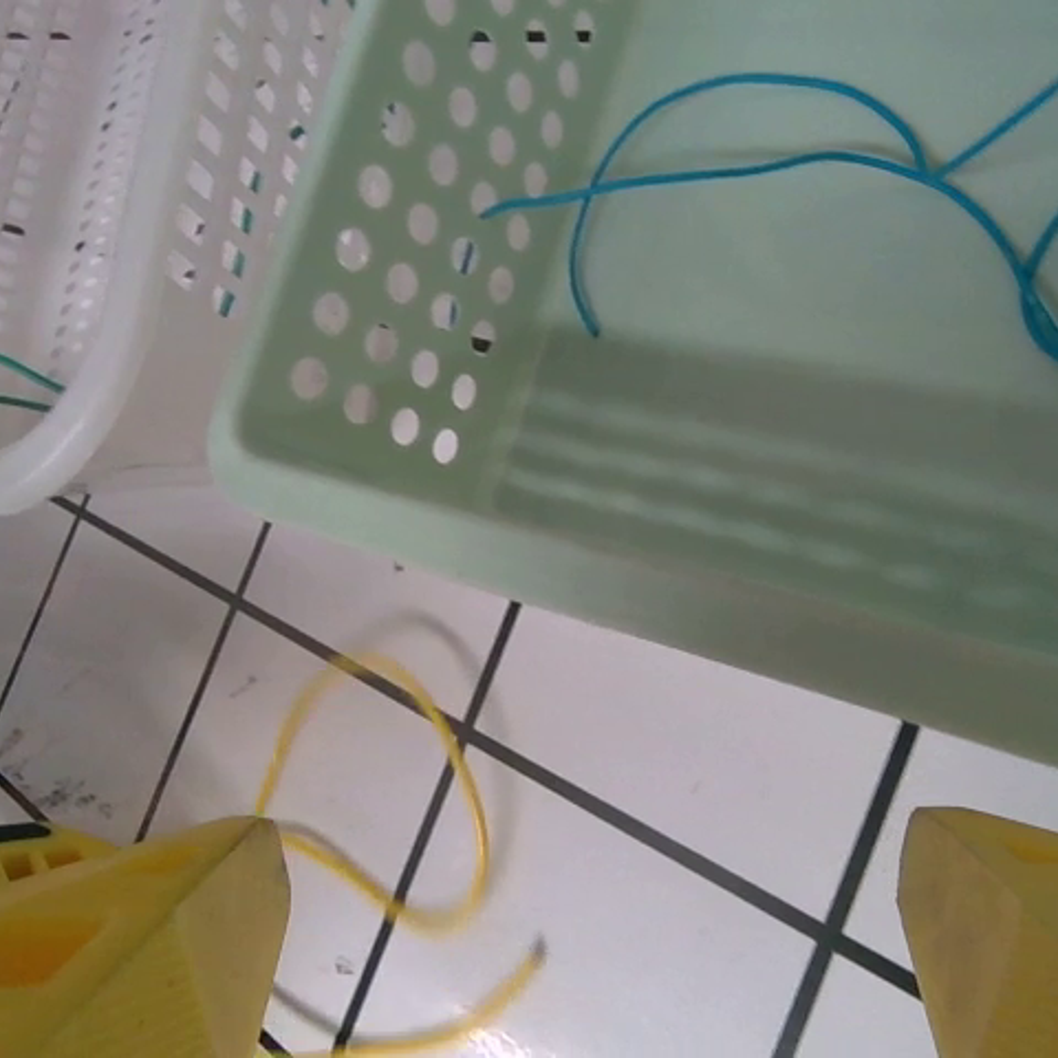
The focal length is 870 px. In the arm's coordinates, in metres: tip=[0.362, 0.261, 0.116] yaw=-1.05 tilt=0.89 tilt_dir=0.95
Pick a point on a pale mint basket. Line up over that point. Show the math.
Pale mint basket: at (816, 472)
Going straight down, the gripper lands at: (820, 839)
Gap right in the picture ≈ 0.008 m
Gap up in the picture ≈ 0.078 m
Picture right, in the arm's axes = (cos(yaw), sin(yaw)) = (cos(-1.05), sin(-1.05)) = (0.498, -0.867)
Picture up, in the arm's axes = (-sin(yaw), cos(yaw)) = (0.867, 0.498)
Move = gap right · picture right + gap up · picture up = 0.008 · (0.498, -0.867) + 0.078 · (0.867, 0.498) = (0.072, 0.032) m
Goal = tip + move = (0.362, 0.261) + (0.072, 0.032) = (0.434, 0.293) m
Distance to move = √(0.072² + 0.032²) = 0.079 m
Lined up before moving (within 0.02 m)? 0.079 ≥ 0.02, so no
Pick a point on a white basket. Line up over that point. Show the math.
White basket: at (84, 159)
Going straight down, the gripper lands at: (820, 839)
Gap right in the picture ≈ -0.281 m
Gap up in the picture ≈ 0.280 m
Picture right, in the arm's axes = (cos(yaw), sin(yaw)) = (cos(-1.05), sin(-1.05)) = (0.498, -0.867)
Picture up, in the arm's axes = (-sin(yaw), cos(yaw)) = (0.867, 0.498)
Move = gap right · picture right + gap up · picture up = -0.281 · (0.498, -0.867) + 0.280 · (0.867, 0.498) = (0.103, 0.383) m
Goal = tip + move = (0.362, 0.261) + (0.103, 0.383) = (0.465, 0.644) m
Distance to move = √(0.103² + 0.383²) = 0.397 m
Lined up before moving (within 0.02 m)? 0.397 ≥ 0.02, so no
